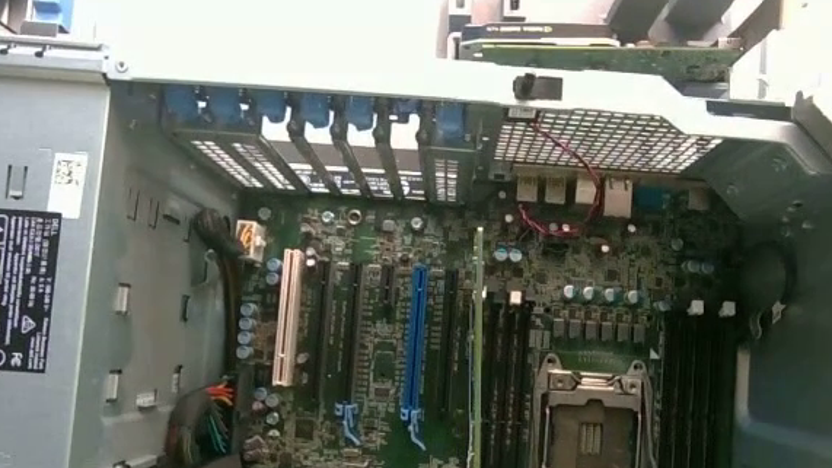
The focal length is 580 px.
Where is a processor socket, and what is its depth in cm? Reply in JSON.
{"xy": [590, 419], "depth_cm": 36.3}
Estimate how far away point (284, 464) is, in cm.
36.3
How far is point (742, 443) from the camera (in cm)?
35.6
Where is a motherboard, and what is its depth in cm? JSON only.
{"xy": [503, 353], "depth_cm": 36.6}
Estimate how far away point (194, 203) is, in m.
0.314
